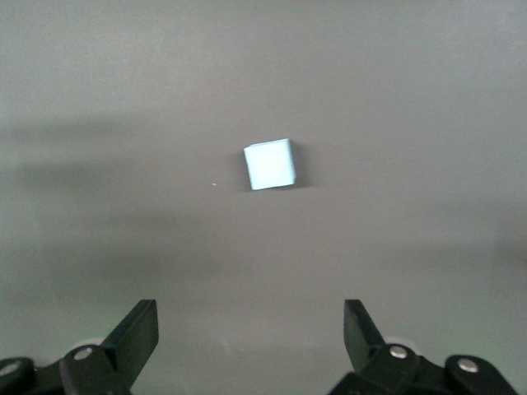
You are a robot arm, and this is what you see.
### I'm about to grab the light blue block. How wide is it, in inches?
2.5 inches

